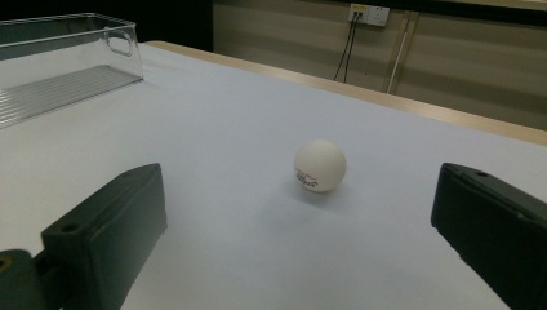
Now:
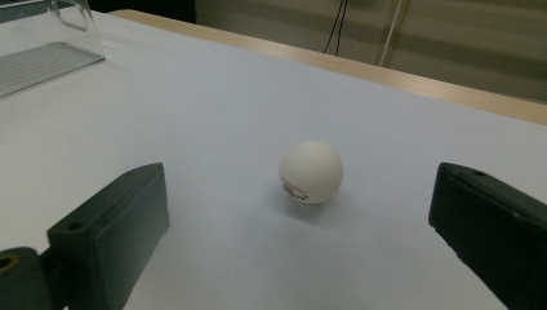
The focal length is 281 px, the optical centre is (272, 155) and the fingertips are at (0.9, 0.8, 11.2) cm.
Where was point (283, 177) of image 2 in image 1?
[297, 168]
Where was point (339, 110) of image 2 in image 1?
[346, 124]
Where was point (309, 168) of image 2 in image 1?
[319, 160]
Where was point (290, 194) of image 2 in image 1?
[303, 182]
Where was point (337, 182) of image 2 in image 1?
[342, 174]
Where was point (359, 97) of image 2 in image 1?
[363, 114]
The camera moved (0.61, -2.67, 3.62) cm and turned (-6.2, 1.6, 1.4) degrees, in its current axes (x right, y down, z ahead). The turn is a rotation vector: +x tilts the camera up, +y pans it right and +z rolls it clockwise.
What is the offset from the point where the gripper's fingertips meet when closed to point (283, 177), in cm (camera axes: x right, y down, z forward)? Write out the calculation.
In image 1: (297, 168)
Lens distortion: small
With the camera's turn undone = (297, 168) rotated by (6.2, -1.6, -1.4) degrees = (289, 137)
Disparity in y = 137 - 177 = -40 px
Pixels from centre = 137 - 155 = -18 px
Depth = (focal length · move down - pixels from centre · move ahead) / disparity = (281 · (-2.67) - (-18) · 3.62) / (-40) = (-750.27 - (-65.16)) / (-40) = -685.11 / (-40) = 17.1 cm
Right of the camera = (x - centre x) · depth / focal length = (283 - 272) · 17.1 / 281 = 0.7 cm
Down from the camera = (y - centre y) · depth / focal length = (177 - 155) · 17.1 / 281 = 1.3 cm
From the fingertips = (right, down, depth) - fingertips = (0.7, 1.3, 17.1) - (0.9, 0.8, 11.2) = (-0.2, 0.5, 5.9) cm
Between the fingers? no
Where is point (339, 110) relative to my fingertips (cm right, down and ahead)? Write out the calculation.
In image 1: (346, 124)
Lens distortion: small
With the camera's turn undone = (346, 124) rotated by (6.2, -1.6, -1.4) degrees = (338, 91)
Disparity in y = 91 - 110 = -19 px
Pixels from centre = 91 - 155 = -64 px
Depth = (focal length · move down - pixels from centre · move ahead) / disparity = (281 · (-2.67) - (-64) · 3.62) / (-19) = (-750.27 - (-231.68)) / (-19) = -518.59 / (-19) = 27.3 cm
Right of the camera = (x - centre x) · depth / focal length = (339 - 272) · 27.3 / 281 = 6.5 cm
Down from the camera = (y - centre y) · depth / focal length = (110 - 155) · 27.3 / 281 = -4.4 cm
From the fingertips = (right, down, depth) - fingertips = (6.5, -4.4, 27.3) - (0.9, 0.8, 11.2) = (5.6, -5.2, 16.1) cm
Between the fingers? no
